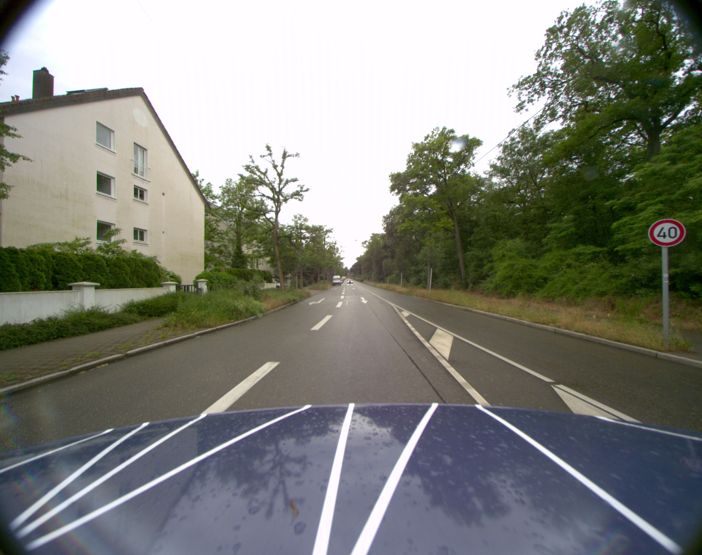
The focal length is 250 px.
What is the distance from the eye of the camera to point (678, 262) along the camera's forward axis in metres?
9.36

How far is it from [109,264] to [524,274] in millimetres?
22348

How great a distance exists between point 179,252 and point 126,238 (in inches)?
158

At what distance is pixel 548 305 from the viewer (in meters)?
14.1

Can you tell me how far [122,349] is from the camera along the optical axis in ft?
19.1

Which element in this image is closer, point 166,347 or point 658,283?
point 166,347

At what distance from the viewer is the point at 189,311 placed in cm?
816

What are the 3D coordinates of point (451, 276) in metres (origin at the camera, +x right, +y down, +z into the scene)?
(12.63, -0.52, 31.26)

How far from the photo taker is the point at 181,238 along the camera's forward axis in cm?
1895

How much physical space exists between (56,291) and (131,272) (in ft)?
8.31

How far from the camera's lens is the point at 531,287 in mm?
16619

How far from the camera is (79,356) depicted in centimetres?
535

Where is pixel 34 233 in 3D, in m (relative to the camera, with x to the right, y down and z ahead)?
(-14.01, -2.06, 10.86)

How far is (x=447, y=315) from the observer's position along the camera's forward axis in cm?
1111

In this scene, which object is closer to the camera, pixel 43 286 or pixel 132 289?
pixel 43 286

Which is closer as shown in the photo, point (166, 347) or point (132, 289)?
point (166, 347)

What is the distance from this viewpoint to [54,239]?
11.6m

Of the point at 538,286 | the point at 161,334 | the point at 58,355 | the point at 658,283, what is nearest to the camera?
the point at 58,355

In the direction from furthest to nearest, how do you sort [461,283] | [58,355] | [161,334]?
[461,283] > [161,334] > [58,355]

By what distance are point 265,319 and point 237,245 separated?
772 inches

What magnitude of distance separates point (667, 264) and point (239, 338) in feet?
50.7

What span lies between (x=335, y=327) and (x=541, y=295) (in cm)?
1430

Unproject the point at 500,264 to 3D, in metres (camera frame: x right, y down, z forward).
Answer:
(11.71, -1.23, 19.50)
